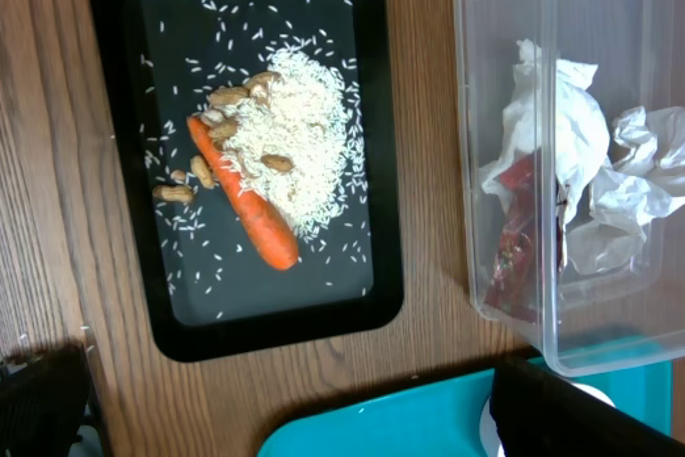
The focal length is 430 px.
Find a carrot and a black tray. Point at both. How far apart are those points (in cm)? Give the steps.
Carrot: pixel (270, 235), depth: about 31.1 cm
Black tray: pixel (314, 301), depth: about 35.1 cm
Offset across the image: about 6.5 cm
Depth offset = 35.1 - 31.1 = 4.0 cm
Straight-line distance = sqrt(offset across the image^2 + depth offset^2) = sqrt(6.5^2 + 4.0^2) = 7.6 cm
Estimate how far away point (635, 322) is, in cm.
38.9
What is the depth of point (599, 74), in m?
0.35
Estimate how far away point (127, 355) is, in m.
0.33
